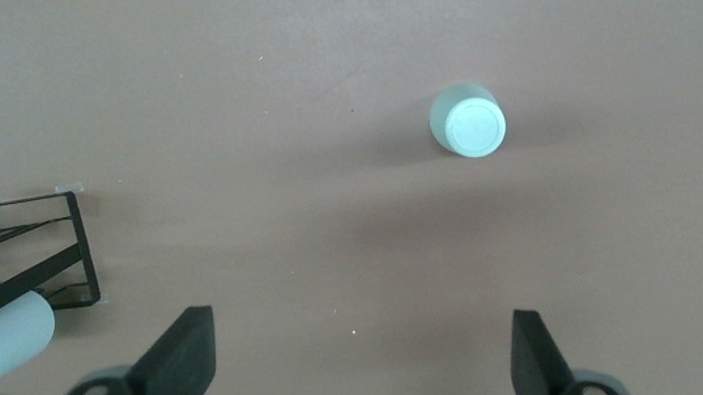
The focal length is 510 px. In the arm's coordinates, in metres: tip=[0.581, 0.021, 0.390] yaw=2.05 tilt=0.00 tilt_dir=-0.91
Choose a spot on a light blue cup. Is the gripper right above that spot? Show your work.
Light blue cup: pixel (467, 117)
Spot straight below the gripper: (390, 150)
Offset right in the picture ≈ 0.073 m
Offset up in the picture ≈ 0.042 m
Picture right, in the arm's axes = (cos(yaw), sin(yaw)) = (cos(2.05), sin(2.05)) = (-0.461, 0.887)
Picture up, in the arm's axes = (-sin(yaw), cos(yaw)) = (-0.887, -0.461)
Move = offset right × picture right + offset up × picture up = 0.073 × (-0.461, 0.887) + 0.042 × (-0.887, -0.461) = (-0.071, 0.045) m
New position = tip + move = (0.581, 0.021) + (-0.071, 0.045) = (0.510, 0.066) m
Length of the move = √((-0.071)² + 0.045²) = 0.084 m
Lined up (within 0.02 m)? 0.084 ≥ 0.02, so no
